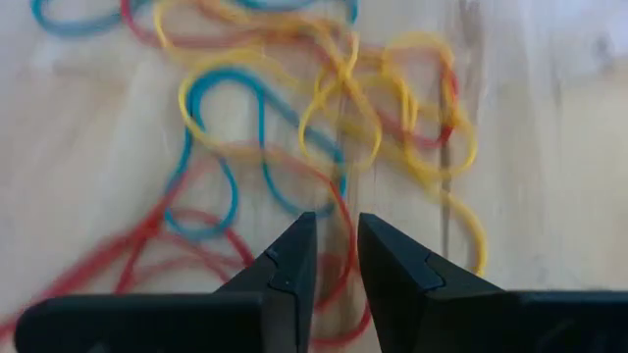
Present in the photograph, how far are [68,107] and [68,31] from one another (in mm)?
39

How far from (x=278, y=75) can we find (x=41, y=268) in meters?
0.110

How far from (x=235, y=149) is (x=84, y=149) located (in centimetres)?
5.7

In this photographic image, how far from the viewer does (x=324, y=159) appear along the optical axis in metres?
0.125

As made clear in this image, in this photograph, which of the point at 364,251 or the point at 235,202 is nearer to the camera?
the point at 364,251

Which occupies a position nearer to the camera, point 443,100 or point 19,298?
point 19,298

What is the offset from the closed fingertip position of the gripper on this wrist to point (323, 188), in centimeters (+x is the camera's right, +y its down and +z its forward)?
(-0.6, -1.4, 1.2)

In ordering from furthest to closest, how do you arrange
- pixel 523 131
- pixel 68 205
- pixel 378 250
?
pixel 523 131 → pixel 68 205 → pixel 378 250

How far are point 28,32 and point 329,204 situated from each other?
0.148 m

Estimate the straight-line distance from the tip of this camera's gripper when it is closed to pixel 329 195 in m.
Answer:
0.016

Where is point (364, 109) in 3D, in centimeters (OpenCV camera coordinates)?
(2.2, -2.7, 13.3)

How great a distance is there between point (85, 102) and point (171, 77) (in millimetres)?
34

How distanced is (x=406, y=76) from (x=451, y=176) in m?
0.048

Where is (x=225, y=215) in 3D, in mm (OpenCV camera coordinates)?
(-31, 14, 116)

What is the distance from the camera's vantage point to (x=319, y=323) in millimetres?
106

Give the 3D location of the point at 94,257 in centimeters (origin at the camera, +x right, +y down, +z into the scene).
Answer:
(-7.4, 2.8, 10.8)

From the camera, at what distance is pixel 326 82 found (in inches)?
5.39

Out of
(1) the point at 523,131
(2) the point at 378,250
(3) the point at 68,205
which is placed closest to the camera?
(2) the point at 378,250

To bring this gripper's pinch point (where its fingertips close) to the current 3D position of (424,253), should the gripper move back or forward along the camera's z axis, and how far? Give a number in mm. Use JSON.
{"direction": "back", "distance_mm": 34}

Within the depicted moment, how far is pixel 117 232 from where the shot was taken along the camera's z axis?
0.111 metres

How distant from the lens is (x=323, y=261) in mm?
113

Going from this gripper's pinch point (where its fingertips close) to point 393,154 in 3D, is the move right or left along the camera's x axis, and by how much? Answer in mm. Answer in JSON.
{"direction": "right", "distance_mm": 22}

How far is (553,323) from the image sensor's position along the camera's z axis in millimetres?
35

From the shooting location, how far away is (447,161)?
12.9cm

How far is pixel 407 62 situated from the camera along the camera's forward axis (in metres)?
0.145

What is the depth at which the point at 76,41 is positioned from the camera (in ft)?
0.448

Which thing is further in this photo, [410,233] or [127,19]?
[127,19]
